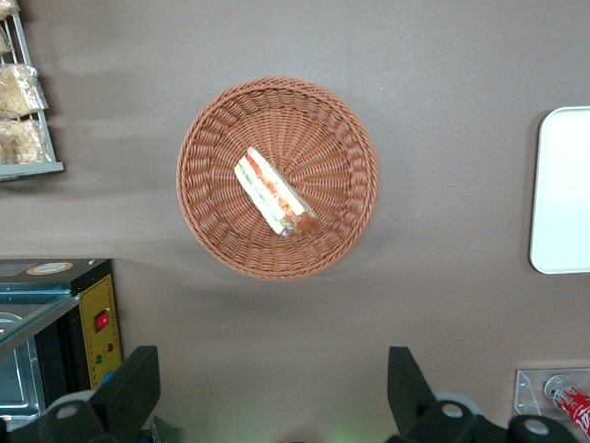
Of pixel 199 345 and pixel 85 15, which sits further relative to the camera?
pixel 199 345

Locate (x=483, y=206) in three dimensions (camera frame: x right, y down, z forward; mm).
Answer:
(306, -24, 622)

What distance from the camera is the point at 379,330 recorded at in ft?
2.189

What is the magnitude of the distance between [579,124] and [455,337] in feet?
1.295

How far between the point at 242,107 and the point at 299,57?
11.5cm

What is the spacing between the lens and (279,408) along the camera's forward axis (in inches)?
27.61

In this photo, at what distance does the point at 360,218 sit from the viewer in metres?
0.578

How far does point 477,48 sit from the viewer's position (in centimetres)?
57.7

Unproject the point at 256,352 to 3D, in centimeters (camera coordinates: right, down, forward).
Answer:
(-6.8, 23.0, 68.2)

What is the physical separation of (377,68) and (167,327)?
54.6 cm

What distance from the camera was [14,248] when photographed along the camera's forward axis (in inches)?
25.94

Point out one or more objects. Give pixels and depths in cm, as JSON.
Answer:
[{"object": "cream tray", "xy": [580, 192], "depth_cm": 60.9}, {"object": "round reddish-brown basket", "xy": [202, 162], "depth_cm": 59.7}, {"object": "sandwich", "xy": [273, 192], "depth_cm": 52.8}]

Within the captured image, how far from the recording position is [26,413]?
22.85 inches

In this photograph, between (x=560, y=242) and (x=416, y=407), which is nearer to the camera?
(x=416, y=407)

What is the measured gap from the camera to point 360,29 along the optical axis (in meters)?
0.578

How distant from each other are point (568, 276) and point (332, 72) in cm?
51.5

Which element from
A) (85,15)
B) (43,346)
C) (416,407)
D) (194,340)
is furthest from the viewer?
(194,340)

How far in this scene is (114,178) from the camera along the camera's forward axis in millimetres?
632
